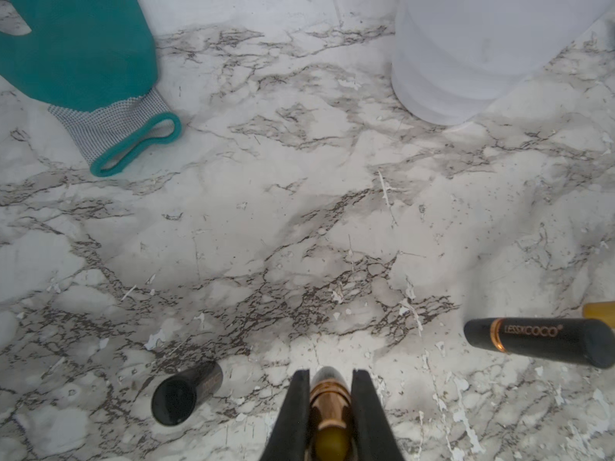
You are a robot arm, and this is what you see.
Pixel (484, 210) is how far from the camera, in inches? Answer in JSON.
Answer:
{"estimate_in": 8.1}
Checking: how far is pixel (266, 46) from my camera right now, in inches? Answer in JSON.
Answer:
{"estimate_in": 9.5}
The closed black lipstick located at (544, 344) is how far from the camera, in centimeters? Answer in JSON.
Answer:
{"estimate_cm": 11.9}
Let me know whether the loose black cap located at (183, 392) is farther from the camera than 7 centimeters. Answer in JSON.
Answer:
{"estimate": true}
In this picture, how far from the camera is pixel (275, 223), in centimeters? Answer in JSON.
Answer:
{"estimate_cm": 19.4}
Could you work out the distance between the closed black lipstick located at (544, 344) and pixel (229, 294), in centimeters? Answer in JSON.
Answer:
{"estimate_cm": 18.0}
